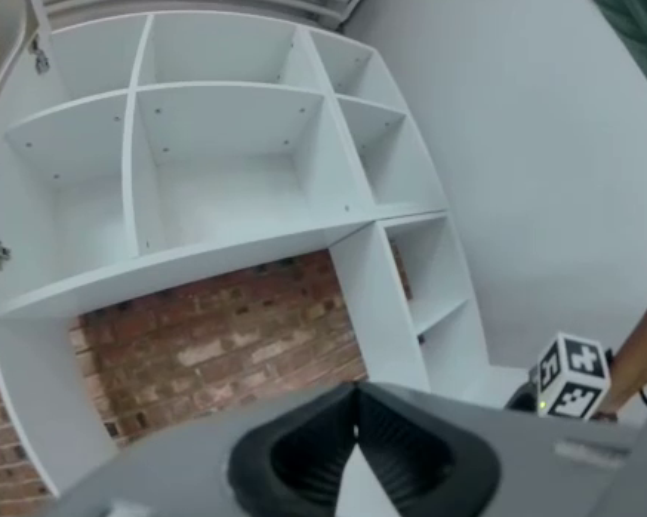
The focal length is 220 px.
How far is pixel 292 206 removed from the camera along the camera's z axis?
0.643 metres

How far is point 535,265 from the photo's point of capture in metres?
0.586

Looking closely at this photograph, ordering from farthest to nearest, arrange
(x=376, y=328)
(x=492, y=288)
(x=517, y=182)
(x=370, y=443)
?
(x=492, y=288), (x=517, y=182), (x=376, y=328), (x=370, y=443)

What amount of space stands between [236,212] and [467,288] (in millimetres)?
674

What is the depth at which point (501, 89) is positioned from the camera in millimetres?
550

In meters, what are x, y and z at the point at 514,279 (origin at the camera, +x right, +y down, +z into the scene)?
(0.698, 0.068, 0.655)

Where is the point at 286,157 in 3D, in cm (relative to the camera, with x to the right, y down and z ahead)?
(-11.7, -31.3, 66.7)

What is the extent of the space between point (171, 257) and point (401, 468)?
33.5cm

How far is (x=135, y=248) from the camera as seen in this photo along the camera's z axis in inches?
10.18

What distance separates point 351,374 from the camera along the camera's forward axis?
26.92 inches

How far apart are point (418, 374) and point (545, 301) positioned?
0.591 metres

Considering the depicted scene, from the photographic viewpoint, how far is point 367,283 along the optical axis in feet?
1.726

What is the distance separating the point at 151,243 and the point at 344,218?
1.144ft

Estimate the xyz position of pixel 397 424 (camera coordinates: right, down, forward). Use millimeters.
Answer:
(27, 63, 70)

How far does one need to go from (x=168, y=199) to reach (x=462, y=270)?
0.809 m

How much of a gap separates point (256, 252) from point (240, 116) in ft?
1.061

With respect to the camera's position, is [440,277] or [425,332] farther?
[425,332]

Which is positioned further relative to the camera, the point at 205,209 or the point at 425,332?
the point at 425,332

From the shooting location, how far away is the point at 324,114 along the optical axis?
0.485 metres

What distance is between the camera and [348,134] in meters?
0.468

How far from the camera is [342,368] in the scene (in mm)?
677

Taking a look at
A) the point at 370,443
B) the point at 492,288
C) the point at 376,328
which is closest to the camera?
the point at 370,443

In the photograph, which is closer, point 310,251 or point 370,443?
point 370,443
